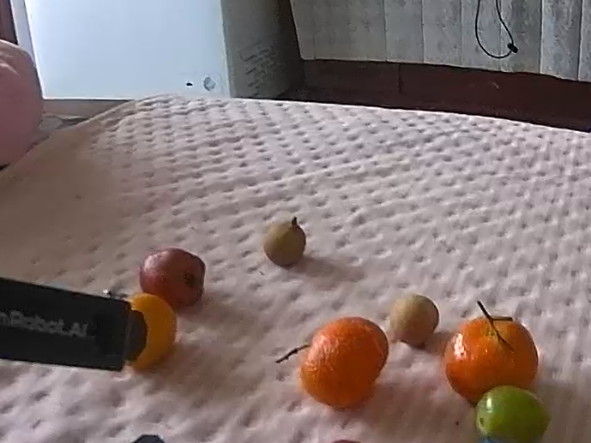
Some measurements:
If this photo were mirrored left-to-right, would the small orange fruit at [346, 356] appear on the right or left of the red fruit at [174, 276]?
left

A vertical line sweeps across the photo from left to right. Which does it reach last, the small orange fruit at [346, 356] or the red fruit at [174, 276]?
the small orange fruit

